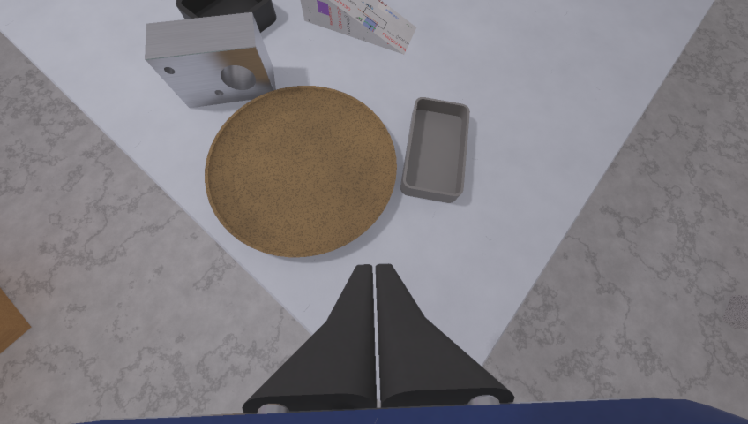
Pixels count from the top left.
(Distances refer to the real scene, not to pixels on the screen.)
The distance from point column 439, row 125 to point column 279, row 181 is 16.9 cm.
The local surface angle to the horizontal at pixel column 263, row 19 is 90°.
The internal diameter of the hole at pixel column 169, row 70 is 0.8 cm.
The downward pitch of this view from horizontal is 72°.
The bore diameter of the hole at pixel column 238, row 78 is 3.0 cm.
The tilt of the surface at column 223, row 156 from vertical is 63°.
